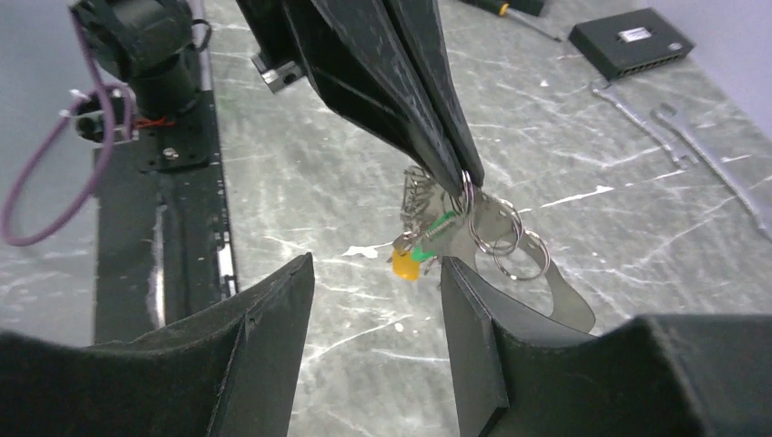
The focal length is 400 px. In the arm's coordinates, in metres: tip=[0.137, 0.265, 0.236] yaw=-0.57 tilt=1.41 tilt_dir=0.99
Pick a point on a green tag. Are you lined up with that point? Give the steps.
Green tag: pixel (440, 225)
Going straight down, the gripper lands at: (366, 372)
Gap right in the image ≈ 0.028 m
Gap up in the image ≈ 0.029 m
Image right, in the arm's axes = (cos(yaw), sin(yaw)) = (cos(-0.57), sin(-0.57)) = (0.842, -0.540)
Image up, in the arm's axes = (-sin(yaw), cos(yaw)) = (0.540, 0.842)
Move = gap right × image right + gap up × image up = 0.028 × (0.842, -0.540) + 0.029 × (0.540, 0.842) = (0.039, 0.009) m
Target = tip + move = (0.137, 0.265) + (0.039, 0.009) = (0.176, 0.274) m
Length of the move = √(0.039² + 0.009²) = 0.040 m
Lined up (within 0.02 m)? 0.040 ≥ 0.02, so no
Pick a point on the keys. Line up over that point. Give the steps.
Keys: pixel (418, 201)
Going straight down, the gripper lands at: (366, 372)
Gap right in the image ≈ 0.019 m
Gap up in the image ≈ 0.043 m
Image right, in the arm's axes = (cos(yaw), sin(yaw)) = (cos(-0.57), sin(-0.57)) = (0.842, -0.540)
Image up, in the arm's axes = (-sin(yaw), cos(yaw)) = (0.540, 0.842)
Move = gap right × image right + gap up × image up = 0.019 × (0.842, -0.540) + 0.043 × (0.540, 0.842) = (0.039, 0.026) m
Target = tip + move = (0.137, 0.265) + (0.039, 0.026) = (0.176, 0.291) m
Length of the move = √(0.039² + 0.026²) = 0.047 m
Lined up before the move (within 0.02 m)? 0.047 ≥ 0.02, so no
